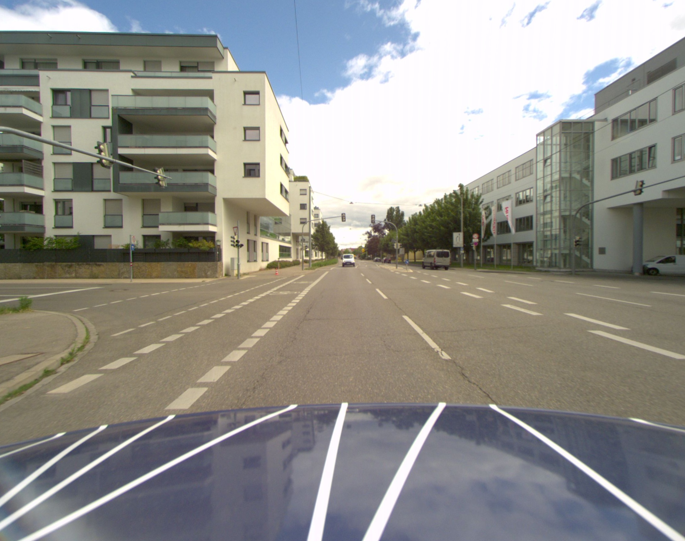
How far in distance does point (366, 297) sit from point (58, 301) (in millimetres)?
12916

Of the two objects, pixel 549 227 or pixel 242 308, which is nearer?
pixel 242 308

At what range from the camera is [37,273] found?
71.4 ft

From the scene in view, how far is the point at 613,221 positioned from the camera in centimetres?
2677

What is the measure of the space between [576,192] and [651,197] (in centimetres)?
646

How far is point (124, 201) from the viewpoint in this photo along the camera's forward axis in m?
22.6

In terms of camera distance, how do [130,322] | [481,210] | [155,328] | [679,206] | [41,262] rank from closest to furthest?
[155,328] → [130,322] → [41,262] → [679,206] → [481,210]

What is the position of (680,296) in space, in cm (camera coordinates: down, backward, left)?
(89, -989, -1170)

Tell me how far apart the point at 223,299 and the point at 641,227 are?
3333 centimetres

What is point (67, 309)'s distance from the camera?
33.6 feet

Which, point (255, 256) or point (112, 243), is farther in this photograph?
point (255, 256)

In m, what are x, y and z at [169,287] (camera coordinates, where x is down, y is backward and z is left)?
(0.97, -16.75, 9.92)

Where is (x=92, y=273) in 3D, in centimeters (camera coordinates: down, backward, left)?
(16, -2178, 1870)

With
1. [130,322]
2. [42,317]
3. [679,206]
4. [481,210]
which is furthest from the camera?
[481,210]

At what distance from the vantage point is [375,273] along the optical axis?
22.6 meters

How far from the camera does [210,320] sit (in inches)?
316

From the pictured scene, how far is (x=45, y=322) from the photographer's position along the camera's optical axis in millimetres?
8081

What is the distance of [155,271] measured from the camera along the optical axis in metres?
21.9

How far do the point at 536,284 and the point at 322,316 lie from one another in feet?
38.0

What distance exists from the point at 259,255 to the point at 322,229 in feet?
60.9

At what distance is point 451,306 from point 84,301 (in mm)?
14319

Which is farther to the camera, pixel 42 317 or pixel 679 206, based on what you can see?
pixel 679 206

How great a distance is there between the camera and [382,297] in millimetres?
10118
